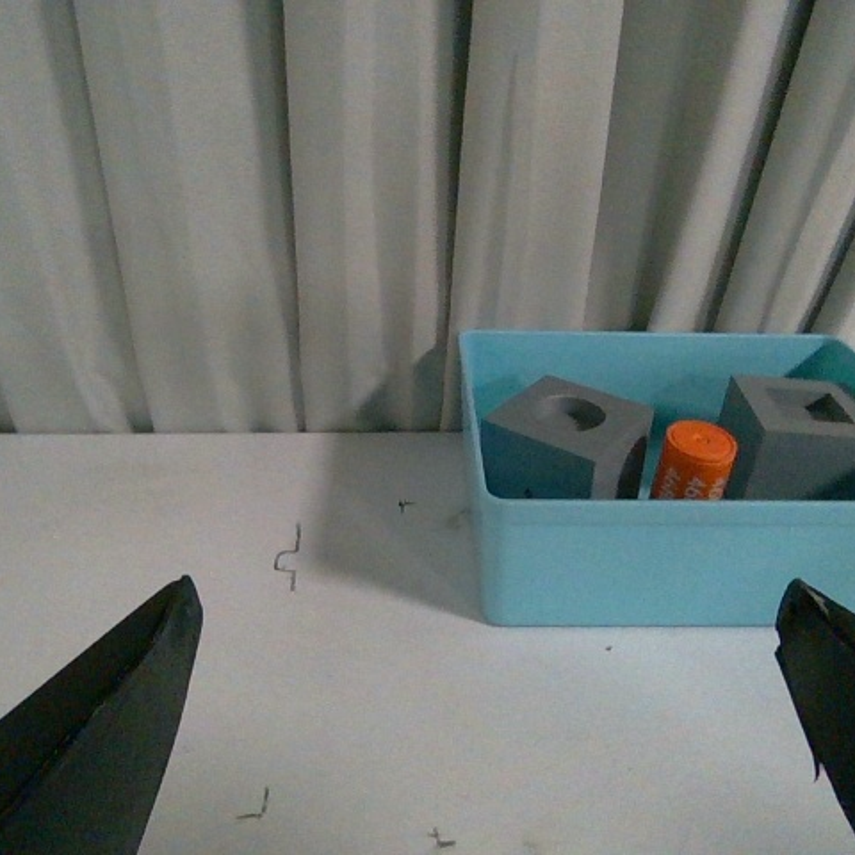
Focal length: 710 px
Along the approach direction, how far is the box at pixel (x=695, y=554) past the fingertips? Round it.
Approximately 0.24 m

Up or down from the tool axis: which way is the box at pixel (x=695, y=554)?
Down

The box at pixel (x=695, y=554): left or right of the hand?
Right

